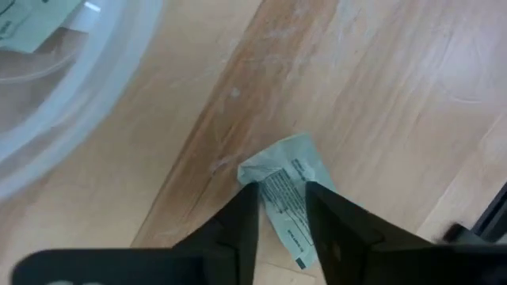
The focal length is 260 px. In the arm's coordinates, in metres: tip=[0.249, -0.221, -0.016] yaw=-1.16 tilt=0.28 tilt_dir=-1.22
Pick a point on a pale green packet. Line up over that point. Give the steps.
Pale green packet: pixel (286, 165)
Where the gripper would land: (279, 189)
Error right in the image ≈ -0.001 m
Error up in the image ≈ 0.016 m
Image right, in the arm's axes = (cos(yaw), sin(yaw)) = (cos(-1.16), sin(-1.16)) = (0.399, -0.917)
Image up, in the arm's axes = (-sin(yaw), cos(yaw)) = (0.917, 0.399)
Move = error right × image right + error up × image up = -0.001 × (0.399, -0.917) + 0.016 × (0.917, 0.399) = (0.014, 0.007) m
New position = tip + move = (0.249, -0.221) + (0.014, 0.007) = (0.263, -0.214) m
Distance to move = √(0.014² + 0.007²) = 0.016 m
Lined up to begin with (within 0.02 m)? 0.016 < 0.02, so yes
